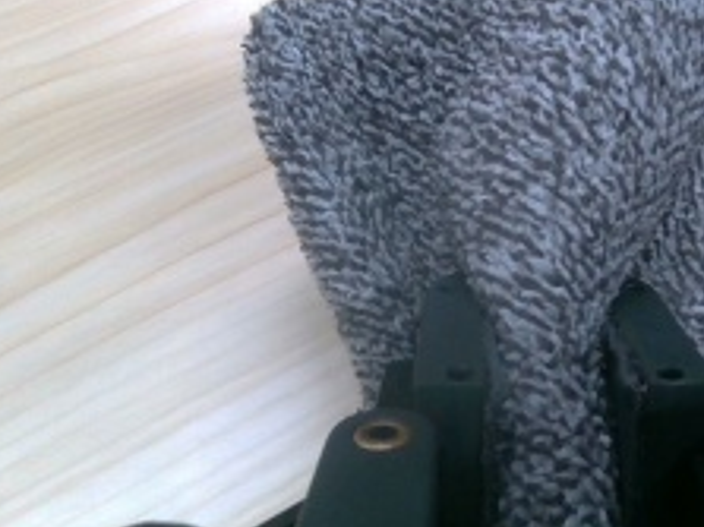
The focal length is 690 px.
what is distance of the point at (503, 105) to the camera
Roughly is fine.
9 centimeters
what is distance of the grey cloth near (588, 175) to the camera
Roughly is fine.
8 centimeters
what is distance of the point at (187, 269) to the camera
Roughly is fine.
19 centimeters
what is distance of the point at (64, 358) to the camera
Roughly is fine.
18 centimeters
